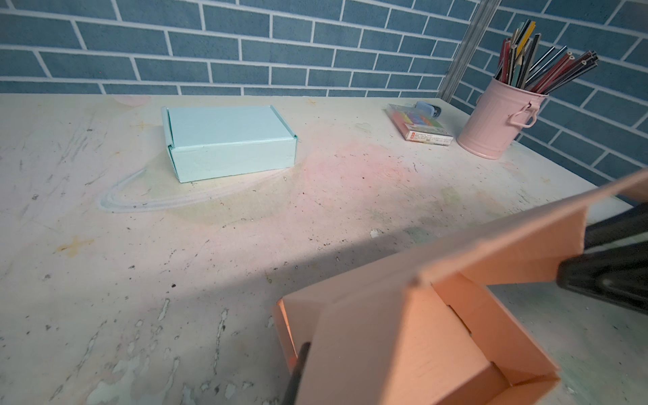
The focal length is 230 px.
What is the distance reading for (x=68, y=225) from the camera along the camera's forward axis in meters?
0.21

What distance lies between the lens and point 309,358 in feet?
0.25

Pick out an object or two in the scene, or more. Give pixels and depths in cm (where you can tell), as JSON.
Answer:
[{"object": "orange paper box", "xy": [404, 350]}, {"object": "blue brick wall", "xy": [280, 53], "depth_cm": 49.8}, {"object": "pink bucket", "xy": [498, 118], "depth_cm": 42.4}, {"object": "closed pale-blue box", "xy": [228, 140], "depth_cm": 27.4}, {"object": "worn floral desk", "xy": [176, 262], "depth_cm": 20.6}]

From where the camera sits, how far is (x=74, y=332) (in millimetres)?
159

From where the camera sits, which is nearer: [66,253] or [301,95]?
[66,253]

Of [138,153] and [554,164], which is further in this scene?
[554,164]

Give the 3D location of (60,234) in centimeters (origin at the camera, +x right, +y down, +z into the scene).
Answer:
(-23.3, 1.0, 20.7)

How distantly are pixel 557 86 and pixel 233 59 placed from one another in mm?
591

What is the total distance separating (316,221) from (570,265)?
0.20m

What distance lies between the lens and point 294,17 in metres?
0.47

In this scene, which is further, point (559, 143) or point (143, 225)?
point (559, 143)

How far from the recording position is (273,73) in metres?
0.52

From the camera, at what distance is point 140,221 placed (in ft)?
0.76

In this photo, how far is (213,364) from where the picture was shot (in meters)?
0.16

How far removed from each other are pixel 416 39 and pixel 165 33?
1.943 ft

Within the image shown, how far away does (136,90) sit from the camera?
44.0 cm

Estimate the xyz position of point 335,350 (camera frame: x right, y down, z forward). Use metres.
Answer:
(0.006, 0.038, 0.071)

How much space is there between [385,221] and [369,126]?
271 millimetres
